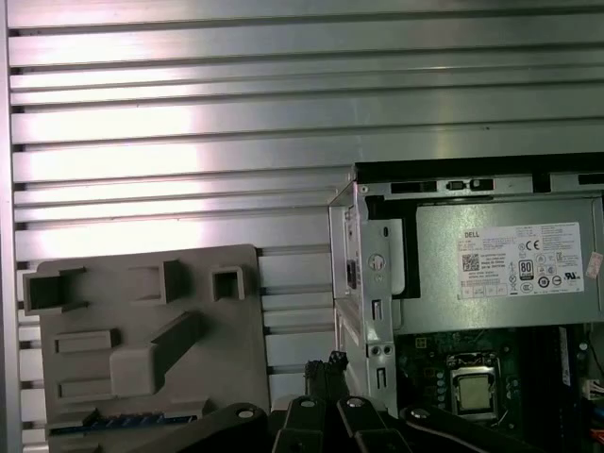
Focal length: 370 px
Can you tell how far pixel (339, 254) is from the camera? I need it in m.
It's about 0.370 metres away.
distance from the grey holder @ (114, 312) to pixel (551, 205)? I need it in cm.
About 37.9 centimetres.
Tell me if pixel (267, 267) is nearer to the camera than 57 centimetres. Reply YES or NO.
YES
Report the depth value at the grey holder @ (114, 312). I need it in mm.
367 millimetres.
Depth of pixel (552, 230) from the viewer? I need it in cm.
Depth: 22.5 centimetres.
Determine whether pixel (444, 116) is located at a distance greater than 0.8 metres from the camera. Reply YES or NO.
NO
